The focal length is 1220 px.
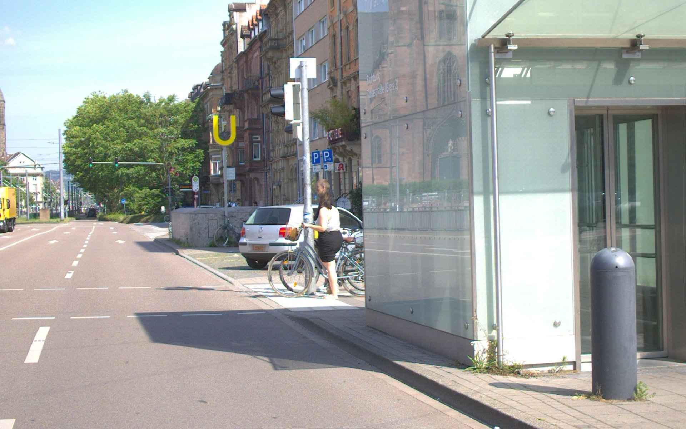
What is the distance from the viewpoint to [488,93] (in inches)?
376

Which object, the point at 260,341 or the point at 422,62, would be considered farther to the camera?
the point at 260,341

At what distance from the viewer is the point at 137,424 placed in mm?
8200

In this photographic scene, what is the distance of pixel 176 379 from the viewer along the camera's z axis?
10.2 meters

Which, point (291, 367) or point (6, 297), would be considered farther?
point (6, 297)

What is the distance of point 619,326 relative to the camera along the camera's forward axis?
26.4ft

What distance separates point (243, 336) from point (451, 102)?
4.20m

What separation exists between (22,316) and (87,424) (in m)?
7.80

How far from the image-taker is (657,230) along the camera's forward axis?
1049cm

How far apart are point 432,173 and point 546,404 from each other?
3.14 m

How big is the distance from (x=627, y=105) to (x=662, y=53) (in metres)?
0.54

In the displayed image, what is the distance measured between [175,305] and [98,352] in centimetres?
534

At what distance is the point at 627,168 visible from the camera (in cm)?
1028

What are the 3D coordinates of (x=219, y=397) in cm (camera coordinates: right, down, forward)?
(-91, 140, 919)

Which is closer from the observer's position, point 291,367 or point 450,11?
point 450,11

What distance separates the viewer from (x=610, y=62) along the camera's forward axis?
976cm

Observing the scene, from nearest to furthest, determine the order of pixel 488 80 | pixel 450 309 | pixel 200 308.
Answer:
pixel 488 80, pixel 450 309, pixel 200 308

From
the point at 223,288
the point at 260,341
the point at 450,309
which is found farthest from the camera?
the point at 223,288

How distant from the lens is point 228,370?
34.6ft

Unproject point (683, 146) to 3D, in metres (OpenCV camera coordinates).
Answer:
(2.88, -0.53, 10.29)

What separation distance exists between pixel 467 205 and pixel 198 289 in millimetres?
11490

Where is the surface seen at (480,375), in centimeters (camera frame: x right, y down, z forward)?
(109, 127, 952)

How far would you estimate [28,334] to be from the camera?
13.7 metres
